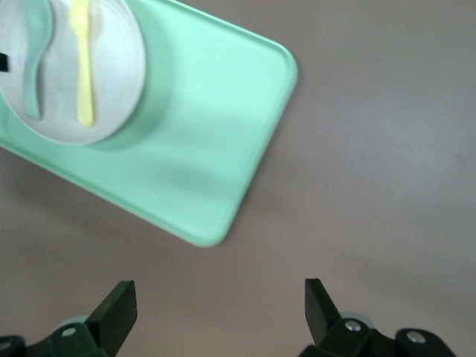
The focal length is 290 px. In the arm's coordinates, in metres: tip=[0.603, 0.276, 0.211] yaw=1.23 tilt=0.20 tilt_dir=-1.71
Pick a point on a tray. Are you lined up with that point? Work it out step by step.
Tray: at (179, 166)
Where the gripper would land: (261, 203)
Offset right in the image ~ -0.106 m
Offset up in the image ~ 0.044 m
Image right, in the arm's axes = (cos(yaw), sin(yaw)) = (cos(1.23), sin(1.23)) = (0.334, 0.942)
Image up, in the arm's axes = (-sin(yaw), cos(yaw)) = (-0.942, 0.334)
Move = offset right * image right + offset up * image up = -0.106 * (0.334, 0.942) + 0.044 * (-0.942, 0.334) = (-0.077, -0.085) m
Target = tip + move = (0.603, 0.276) + (-0.077, -0.085) = (0.526, 0.191) m
Distance to move = sqrt((-0.077)**2 + (-0.085)**2) = 0.115 m
Lined up (within 0.02 m)? 0.115 >= 0.02, so no
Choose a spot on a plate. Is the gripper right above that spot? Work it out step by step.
Plate: at (117, 51)
Where the gripper would land: (261, 203)
Offset right in the image ~ -0.182 m
Offset up in the image ~ 0.190 m
Image right, in the arm's axes = (cos(yaw), sin(yaw)) = (cos(1.23), sin(1.23)) = (0.334, 0.942)
Image up, in the arm's axes = (-sin(yaw), cos(yaw)) = (-0.942, 0.334)
Move = offset right * image right + offset up * image up = -0.182 * (0.334, 0.942) + 0.190 * (-0.942, 0.334) = (-0.240, -0.108) m
Target = tip + move = (0.603, 0.276) + (-0.240, -0.108) = (0.363, 0.168) m
Distance to move = sqrt((-0.240)**2 + (-0.108)**2) = 0.263 m
Lined up (within 0.02 m)? 0.263 >= 0.02, so no
